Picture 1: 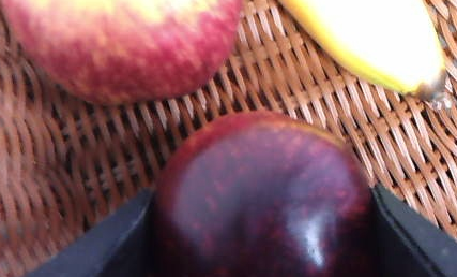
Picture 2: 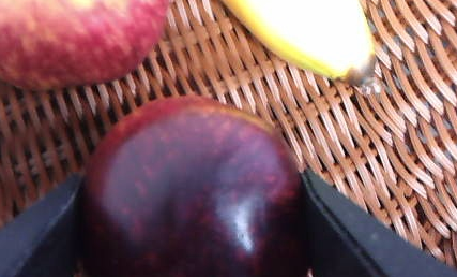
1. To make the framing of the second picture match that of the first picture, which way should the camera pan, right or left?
left
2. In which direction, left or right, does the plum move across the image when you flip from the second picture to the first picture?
right
